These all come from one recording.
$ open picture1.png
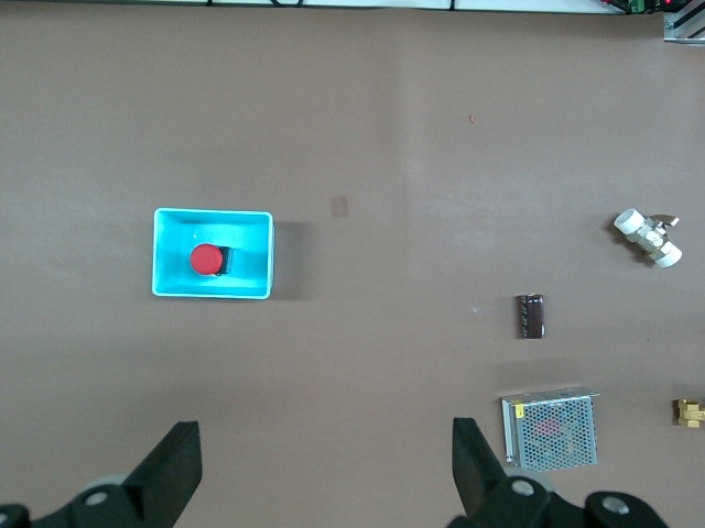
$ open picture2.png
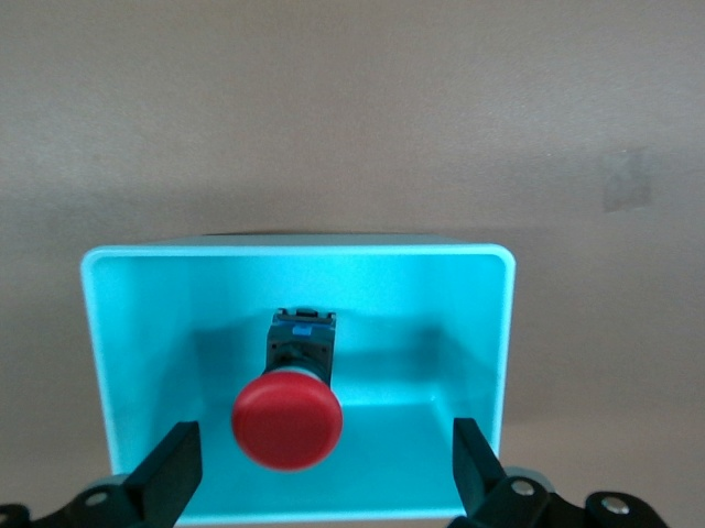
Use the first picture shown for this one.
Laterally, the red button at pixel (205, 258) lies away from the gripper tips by 176 millimeters to the left.
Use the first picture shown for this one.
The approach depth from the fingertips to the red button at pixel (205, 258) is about 365 millimeters.
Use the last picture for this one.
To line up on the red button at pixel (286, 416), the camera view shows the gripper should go up.
